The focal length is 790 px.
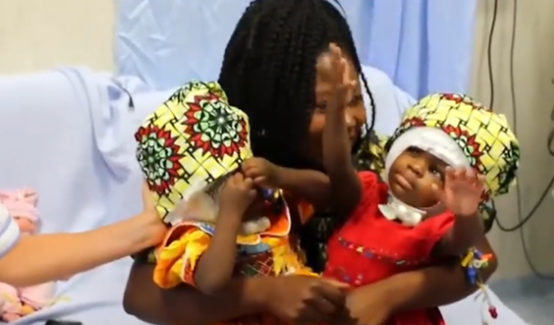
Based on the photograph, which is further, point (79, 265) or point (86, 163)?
point (86, 163)

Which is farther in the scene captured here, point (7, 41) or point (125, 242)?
point (7, 41)

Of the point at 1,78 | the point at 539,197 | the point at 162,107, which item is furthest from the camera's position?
the point at 539,197

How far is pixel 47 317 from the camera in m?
1.45

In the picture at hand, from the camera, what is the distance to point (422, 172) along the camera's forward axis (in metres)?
1.04

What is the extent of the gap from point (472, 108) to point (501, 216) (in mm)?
1263

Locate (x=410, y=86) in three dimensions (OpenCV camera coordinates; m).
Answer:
(0.33, -0.19, 1.91)

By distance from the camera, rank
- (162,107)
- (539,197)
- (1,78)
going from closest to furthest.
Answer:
1. (162,107)
2. (1,78)
3. (539,197)

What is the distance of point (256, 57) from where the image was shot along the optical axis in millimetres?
1129

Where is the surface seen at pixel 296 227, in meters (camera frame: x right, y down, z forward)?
(0.03, 0.10, 1.15)

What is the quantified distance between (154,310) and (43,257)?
178mm

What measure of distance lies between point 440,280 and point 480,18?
3.82 feet

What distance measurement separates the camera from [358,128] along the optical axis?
1095 millimetres

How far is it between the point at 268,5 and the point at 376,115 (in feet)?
1.94

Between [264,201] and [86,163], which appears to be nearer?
[264,201]

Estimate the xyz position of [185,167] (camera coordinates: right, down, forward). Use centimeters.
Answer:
(-12, 1, 99)

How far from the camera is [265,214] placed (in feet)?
3.51

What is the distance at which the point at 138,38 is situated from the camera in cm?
176

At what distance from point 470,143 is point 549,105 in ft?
4.11

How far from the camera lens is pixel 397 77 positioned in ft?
6.32

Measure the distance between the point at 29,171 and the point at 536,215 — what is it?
1.46m

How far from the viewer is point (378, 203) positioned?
1094 millimetres

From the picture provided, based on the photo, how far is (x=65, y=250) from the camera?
3.73ft
